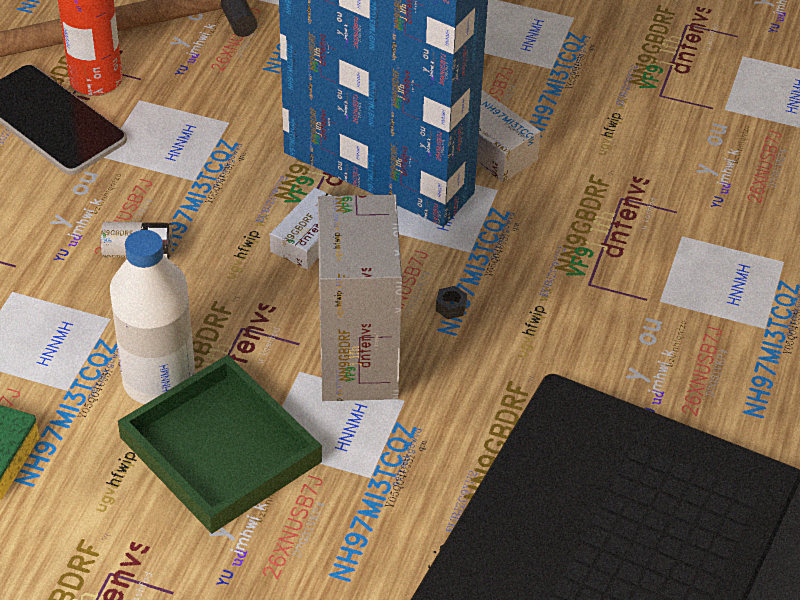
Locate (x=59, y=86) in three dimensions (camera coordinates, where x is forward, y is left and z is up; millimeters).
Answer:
(1864, 339, 212)

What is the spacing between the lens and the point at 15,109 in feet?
6.03

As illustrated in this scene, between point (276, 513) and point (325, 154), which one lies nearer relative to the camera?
point (276, 513)

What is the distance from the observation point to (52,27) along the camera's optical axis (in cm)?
190.0

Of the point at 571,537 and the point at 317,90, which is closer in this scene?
the point at 571,537

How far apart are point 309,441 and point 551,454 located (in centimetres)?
20.1

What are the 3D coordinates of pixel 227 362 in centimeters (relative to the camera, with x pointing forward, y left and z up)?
(160.6, 14.8, -5.4)

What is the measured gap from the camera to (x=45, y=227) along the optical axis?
174.2cm

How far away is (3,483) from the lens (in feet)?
5.00

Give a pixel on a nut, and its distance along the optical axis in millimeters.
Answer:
(451,296), 1686 millimeters

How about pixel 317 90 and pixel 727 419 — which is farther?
pixel 317 90

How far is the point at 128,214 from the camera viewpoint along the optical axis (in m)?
1.76

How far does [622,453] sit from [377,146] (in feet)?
1.25

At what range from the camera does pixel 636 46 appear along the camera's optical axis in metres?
1.94

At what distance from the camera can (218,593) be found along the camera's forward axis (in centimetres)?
147.4

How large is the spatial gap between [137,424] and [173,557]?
0.432ft

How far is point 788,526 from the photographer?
4.880 ft

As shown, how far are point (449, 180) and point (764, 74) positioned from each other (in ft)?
1.31

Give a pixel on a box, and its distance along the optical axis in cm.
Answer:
(359, 297), 151.2 cm
